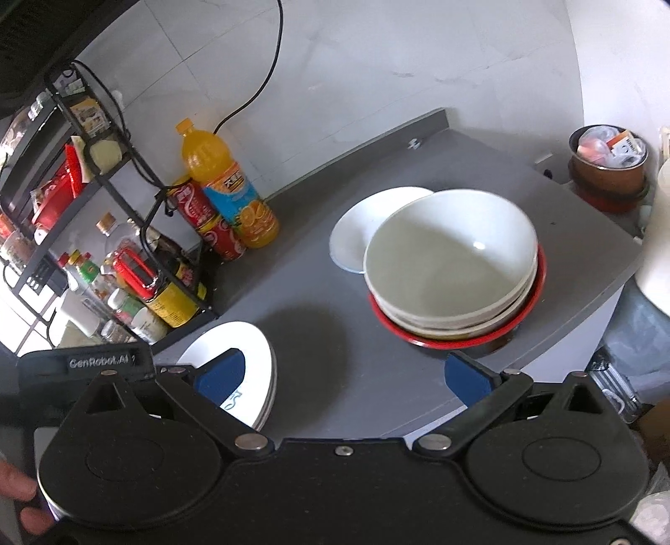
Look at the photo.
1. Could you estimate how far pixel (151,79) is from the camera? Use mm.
413mm
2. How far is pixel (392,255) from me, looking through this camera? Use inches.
12.1in
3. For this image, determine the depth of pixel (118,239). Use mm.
418mm
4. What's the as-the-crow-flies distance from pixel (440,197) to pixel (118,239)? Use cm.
49.0cm
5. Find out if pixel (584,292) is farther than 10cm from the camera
Yes
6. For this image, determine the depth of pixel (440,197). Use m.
0.304m
